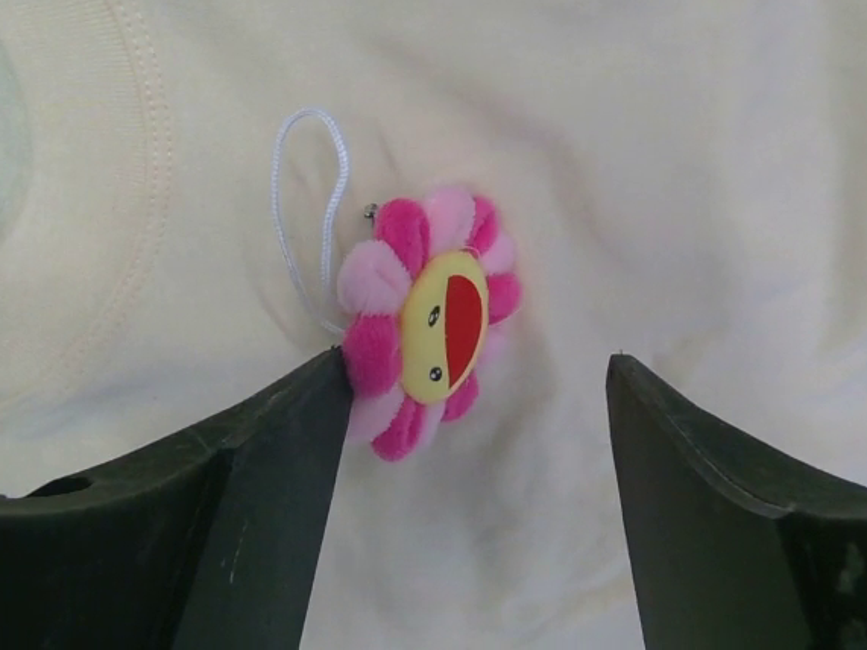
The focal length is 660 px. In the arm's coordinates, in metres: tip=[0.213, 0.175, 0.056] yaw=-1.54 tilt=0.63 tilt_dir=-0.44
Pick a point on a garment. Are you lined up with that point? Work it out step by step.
Garment: at (781, 119)
Where the gripper would land if lowered straight down: (457, 337)
Gap right in the picture ≈ 0.114 m
Gap up in the picture ≈ 0.049 m
Picture right, in the arm's axes = (cos(yaw), sin(yaw)) = (cos(-1.54), sin(-1.54)) = (0.031, -1.000)
Picture up, in the arm's axes = (-sin(yaw), cos(yaw)) = (1.000, 0.031)
Move = gap right × picture right + gap up × picture up = 0.114 × (0.031, -1.000) + 0.049 × (1.000, 0.031) = (0.053, -0.112) m
Target = tip + move = (0.213, 0.175) + (0.053, -0.112) = (0.266, 0.063) m
Length of the move = √(0.053² + (-0.112)²) = 0.124 m
Lined up (within 0.02 m)? 0.124 ≥ 0.02, so no
